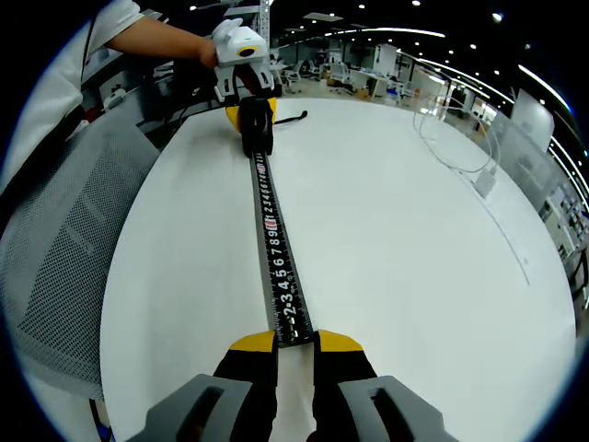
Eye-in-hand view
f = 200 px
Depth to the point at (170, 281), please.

14.5 cm

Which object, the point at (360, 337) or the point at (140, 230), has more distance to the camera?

the point at (140, 230)

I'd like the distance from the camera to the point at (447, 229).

19.6 cm

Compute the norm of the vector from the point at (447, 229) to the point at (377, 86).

432.3 cm

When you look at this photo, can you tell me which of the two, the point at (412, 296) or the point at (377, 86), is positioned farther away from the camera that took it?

the point at (377, 86)

